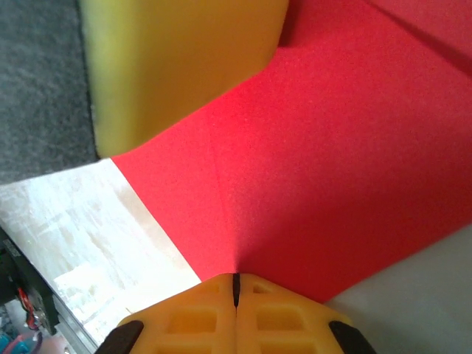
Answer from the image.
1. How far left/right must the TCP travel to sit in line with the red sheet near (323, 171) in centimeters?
2 to the right
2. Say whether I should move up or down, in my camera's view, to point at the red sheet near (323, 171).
up
